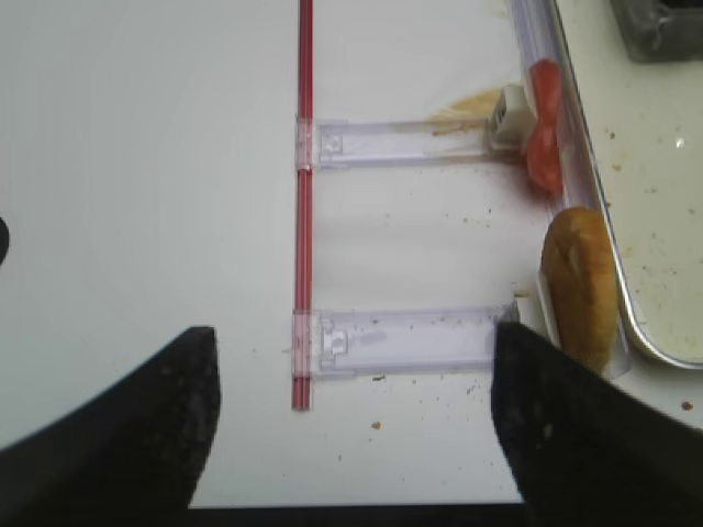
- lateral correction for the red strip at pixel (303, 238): left
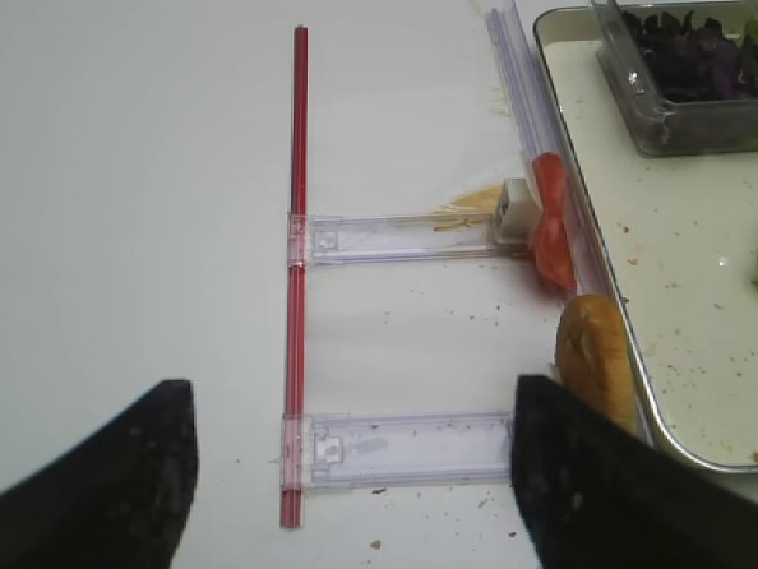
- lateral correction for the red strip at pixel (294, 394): left
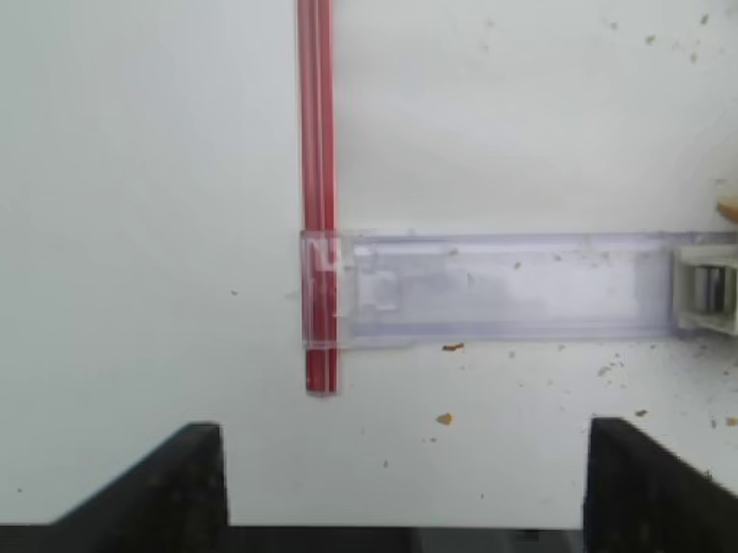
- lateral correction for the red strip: left
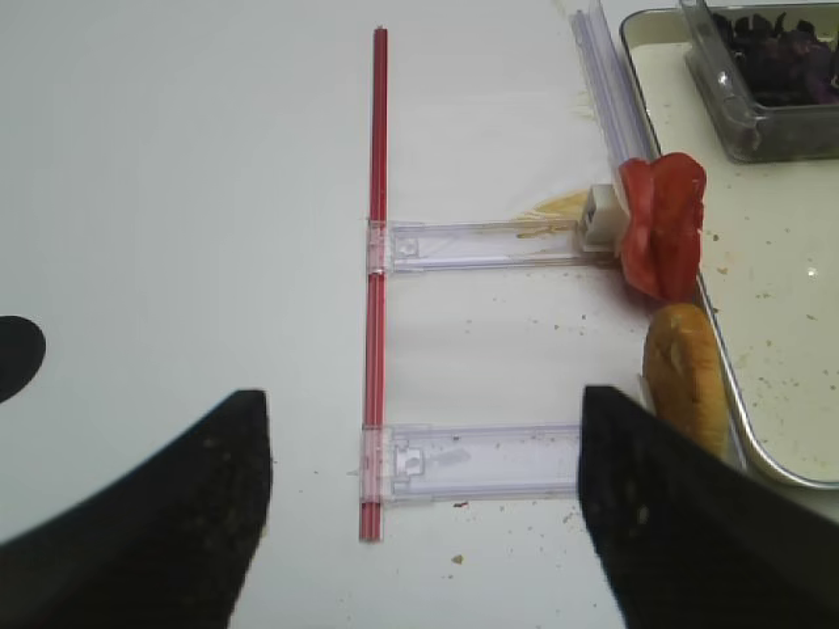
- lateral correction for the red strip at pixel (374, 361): left
